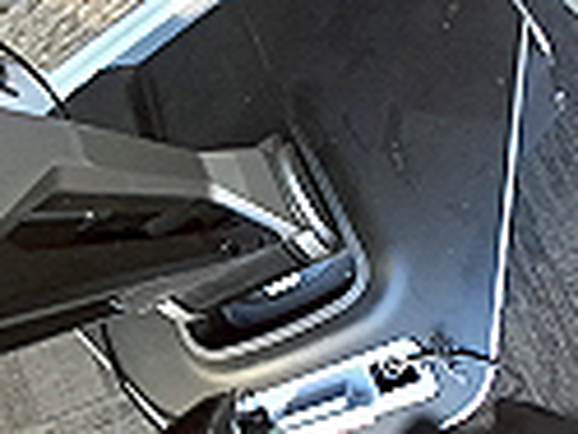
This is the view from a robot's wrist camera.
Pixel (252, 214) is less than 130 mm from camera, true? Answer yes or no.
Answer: No.
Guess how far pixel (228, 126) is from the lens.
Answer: 50.5 cm.
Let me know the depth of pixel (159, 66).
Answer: 58.1 cm.
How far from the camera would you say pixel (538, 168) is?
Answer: 62.2 cm.
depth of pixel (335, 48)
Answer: 43.3 cm.
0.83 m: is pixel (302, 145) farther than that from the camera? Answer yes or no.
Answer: No.
